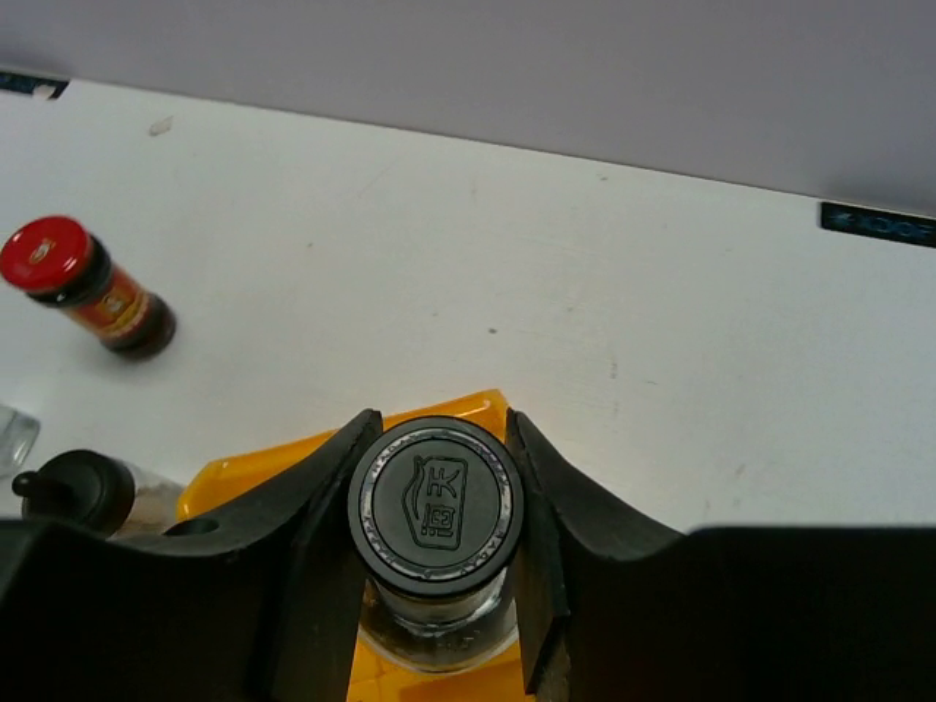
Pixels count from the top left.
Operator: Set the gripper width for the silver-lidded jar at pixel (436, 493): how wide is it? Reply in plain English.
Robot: The physical width of the silver-lidded jar at pixel (436, 493) comes out to 2.7 centimeters.
